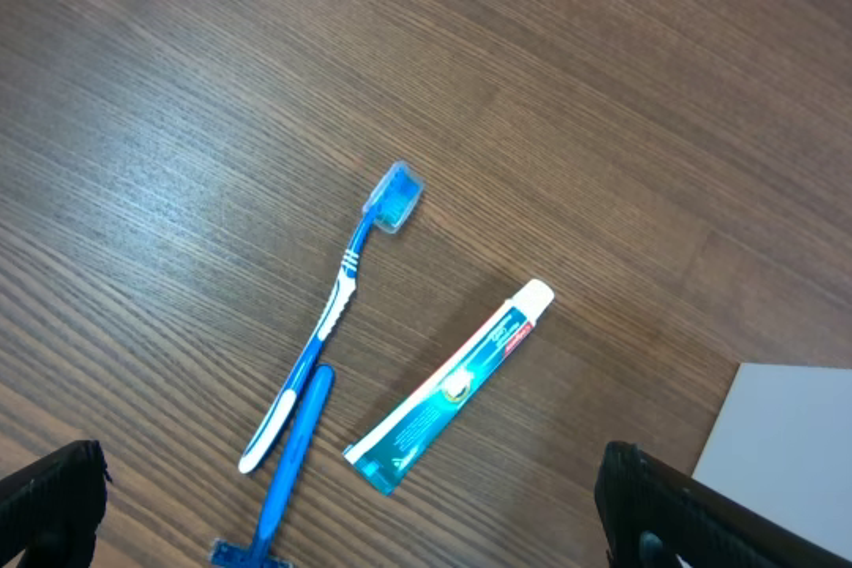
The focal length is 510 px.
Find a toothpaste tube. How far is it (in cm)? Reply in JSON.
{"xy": [382, 456], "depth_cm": 27.3}
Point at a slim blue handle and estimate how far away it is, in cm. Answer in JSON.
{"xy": [298, 440], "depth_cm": 26.4}
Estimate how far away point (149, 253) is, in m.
0.275
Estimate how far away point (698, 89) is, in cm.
33.3
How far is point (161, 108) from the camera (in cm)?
28.5
